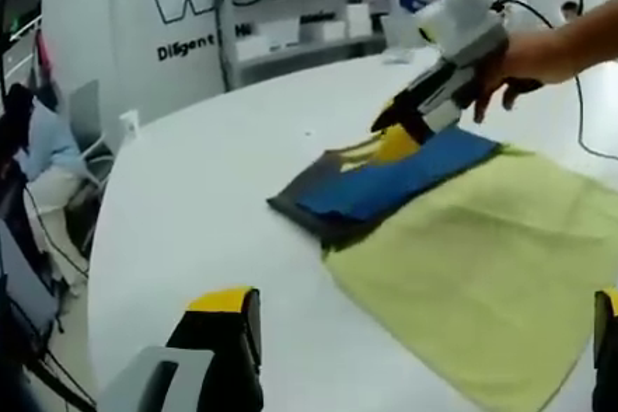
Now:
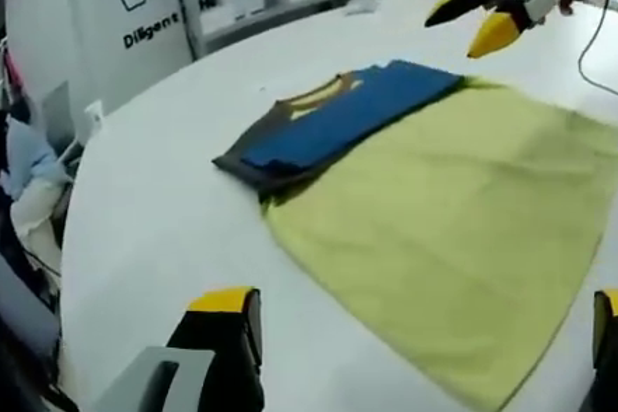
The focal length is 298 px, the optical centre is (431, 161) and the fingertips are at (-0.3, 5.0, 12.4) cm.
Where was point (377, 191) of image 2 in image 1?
[428, 246]
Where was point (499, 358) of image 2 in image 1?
[526, 385]
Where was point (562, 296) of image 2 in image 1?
[578, 337]
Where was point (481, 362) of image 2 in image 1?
[512, 387]
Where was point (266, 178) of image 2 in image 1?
[325, 226]
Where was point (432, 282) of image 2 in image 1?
[474, 323]
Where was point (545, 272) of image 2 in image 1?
[565, 318]
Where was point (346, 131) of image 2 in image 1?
[398, 188]
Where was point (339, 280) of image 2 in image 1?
[395, 321]
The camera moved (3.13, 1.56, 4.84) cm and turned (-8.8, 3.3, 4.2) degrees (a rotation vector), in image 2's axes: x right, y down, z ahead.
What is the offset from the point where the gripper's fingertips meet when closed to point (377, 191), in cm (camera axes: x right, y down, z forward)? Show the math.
In image 1: (428, 246)
Lens distortion: small
Without the rotation = (428, 246) rotated by (8.8, -3.3, -4.2) degrees = (416, 199)
Parallax in x = 416 − 377 = 39 px
Pixels from centre = 416 − 431 = -15 px
Depth = (focal length × move right − pixels from centre × move ahead) / parallax = (298 × 3.13 − (-15) × 4.84) / 39 = (932.74 − (-72.6)) / 39 = 1005.34 / 39 = 25.8 cm
Right of the camera = (x − centre x) × depth / focal length = (377 − 431) × 25.8 / 298 = -4.7 cm
Down from the camera = (y − centre y) × depth / focal length = (191 − 161) × 25.8 / 298 = 2.6 cm
Offset = (right, down, depth) − fingertips = (-4.7, 2.6, 25.8) − (-0.3, 5.0, 12.4) = (-4.4, -2.4, 13.4) cm
Would closing now pinch that exact spot? no
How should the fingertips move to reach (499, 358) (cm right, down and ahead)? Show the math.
In image 1: (526, 385)
Lens distortion: too large to triangulate
Depth ≈ 15.0 cm
Right of the camera ≈ 4.1 cm
Down from the camera ≈ 12.0 cm
Offset = (right, down, depth) − fingertips = (4.1, 12.0, 15.0) − (-0.3, 5.0, 12.4) = (4.4, 7.0, 2.6) cm
Would closing now pinch that exact spot? no
